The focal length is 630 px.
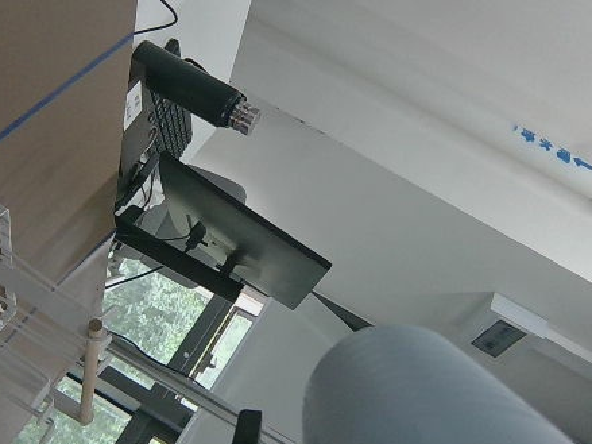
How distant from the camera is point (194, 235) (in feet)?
3.96

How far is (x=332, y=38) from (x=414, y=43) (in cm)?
41.0

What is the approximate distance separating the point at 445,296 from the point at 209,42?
1746 mm

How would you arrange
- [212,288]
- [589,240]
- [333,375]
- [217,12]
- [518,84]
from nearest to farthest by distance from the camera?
[333,375] → [212,288] → [217,12] → [589,240] → [518,84]

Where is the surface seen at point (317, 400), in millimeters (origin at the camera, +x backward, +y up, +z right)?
(-184, -52, 6)

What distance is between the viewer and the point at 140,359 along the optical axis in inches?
50.92

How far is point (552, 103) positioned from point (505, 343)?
1.02 m

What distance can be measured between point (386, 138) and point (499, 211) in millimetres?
504

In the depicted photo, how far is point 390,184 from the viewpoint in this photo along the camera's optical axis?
7.862 ft

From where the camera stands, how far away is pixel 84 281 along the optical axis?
1042 mm

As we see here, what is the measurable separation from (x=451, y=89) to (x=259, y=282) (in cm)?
151.4

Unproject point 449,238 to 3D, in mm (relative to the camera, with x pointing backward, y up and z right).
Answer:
(-2463, -62, 595)

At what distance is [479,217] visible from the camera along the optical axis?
7.690ft

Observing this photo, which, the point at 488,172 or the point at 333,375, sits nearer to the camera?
the point at 333,375

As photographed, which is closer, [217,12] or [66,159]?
[66,159]

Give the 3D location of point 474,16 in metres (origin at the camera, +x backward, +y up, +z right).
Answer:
(-2.551, 0.829, 0.718)

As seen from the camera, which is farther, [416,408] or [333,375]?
[333,375]

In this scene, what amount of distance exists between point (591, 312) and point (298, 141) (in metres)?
1.29

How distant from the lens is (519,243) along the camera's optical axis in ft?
7.66

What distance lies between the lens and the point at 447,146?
2.51 meters

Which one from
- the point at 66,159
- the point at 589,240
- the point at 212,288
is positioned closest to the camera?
the point at 66,159

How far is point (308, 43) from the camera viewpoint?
2554 mm

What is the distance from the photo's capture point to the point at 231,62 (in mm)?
1560
